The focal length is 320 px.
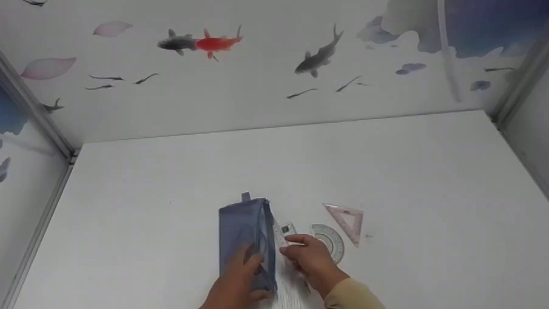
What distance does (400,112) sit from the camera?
0.883 meters

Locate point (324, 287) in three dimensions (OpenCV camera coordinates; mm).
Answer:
(77, 207, 504)

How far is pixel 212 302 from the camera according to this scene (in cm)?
49.2

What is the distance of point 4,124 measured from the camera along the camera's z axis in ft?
2.276

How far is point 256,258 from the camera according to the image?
1.769 ft

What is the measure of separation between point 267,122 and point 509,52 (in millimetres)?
566

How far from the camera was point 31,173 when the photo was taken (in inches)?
30.31

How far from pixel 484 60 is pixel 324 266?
25.07 inches

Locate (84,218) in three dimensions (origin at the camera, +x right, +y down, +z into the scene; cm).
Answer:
(-52.2, 17.4, 82.3)

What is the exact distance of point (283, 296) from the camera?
0.597 meters

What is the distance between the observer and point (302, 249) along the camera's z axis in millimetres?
559

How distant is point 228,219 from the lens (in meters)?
0.706

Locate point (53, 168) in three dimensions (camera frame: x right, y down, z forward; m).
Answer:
(-0.639, 0.040, 0.867)

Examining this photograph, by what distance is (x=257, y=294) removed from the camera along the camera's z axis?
0.540m
